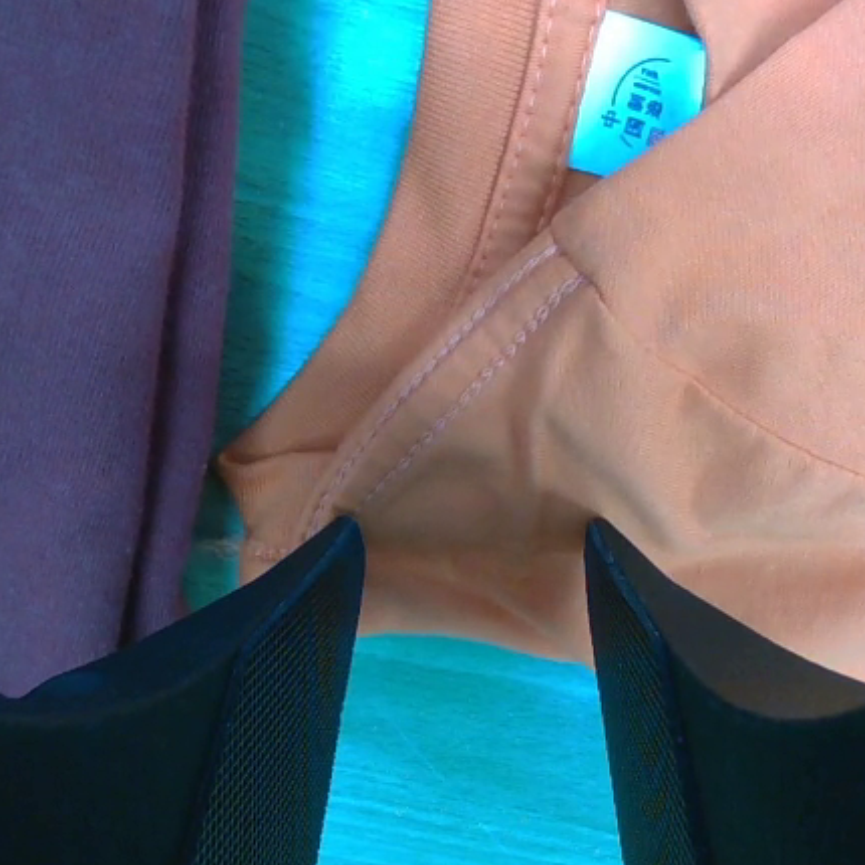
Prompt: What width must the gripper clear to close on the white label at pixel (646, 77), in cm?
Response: 1.9 cm

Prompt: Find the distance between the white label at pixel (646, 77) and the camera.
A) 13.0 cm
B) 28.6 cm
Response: A

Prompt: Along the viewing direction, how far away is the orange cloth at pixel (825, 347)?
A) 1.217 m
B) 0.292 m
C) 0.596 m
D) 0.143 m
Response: D

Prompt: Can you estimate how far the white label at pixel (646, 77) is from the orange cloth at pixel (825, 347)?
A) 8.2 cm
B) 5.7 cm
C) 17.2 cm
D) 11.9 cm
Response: B

